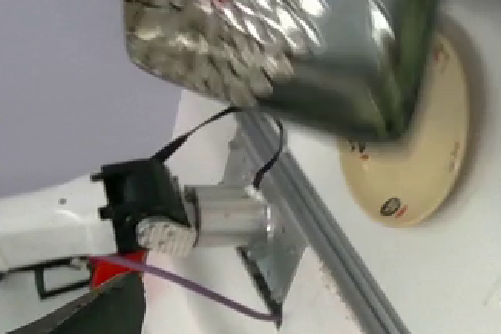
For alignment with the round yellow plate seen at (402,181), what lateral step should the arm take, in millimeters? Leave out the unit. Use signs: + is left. -58
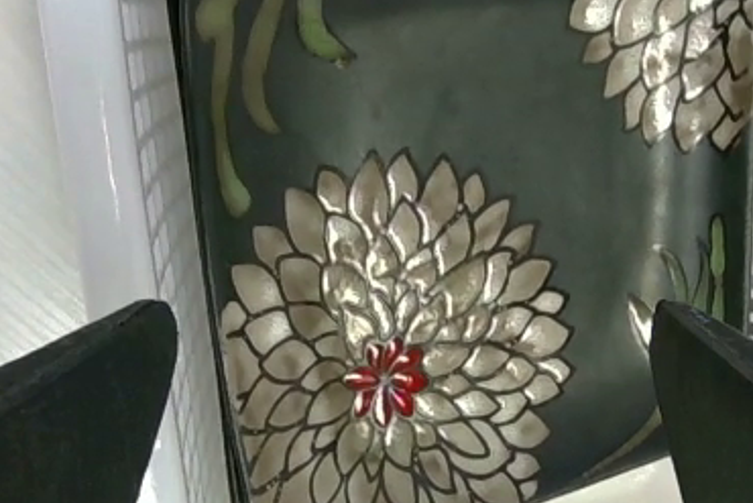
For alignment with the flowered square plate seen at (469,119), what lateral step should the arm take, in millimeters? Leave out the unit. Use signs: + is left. -14
